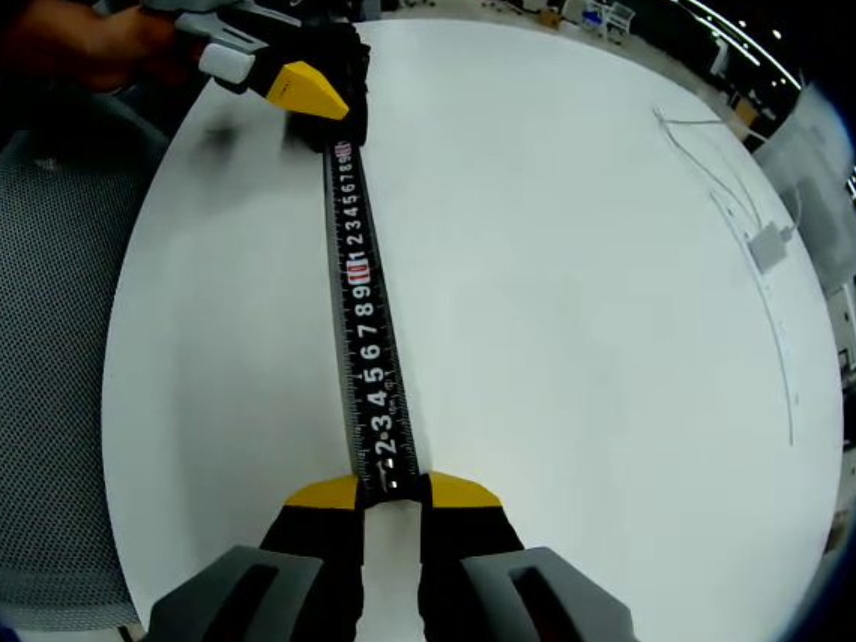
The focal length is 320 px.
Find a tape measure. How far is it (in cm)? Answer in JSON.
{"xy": [376, 399], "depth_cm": 11.5}
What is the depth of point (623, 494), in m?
0.11
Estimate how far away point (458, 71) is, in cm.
22.7
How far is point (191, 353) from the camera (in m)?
0.14
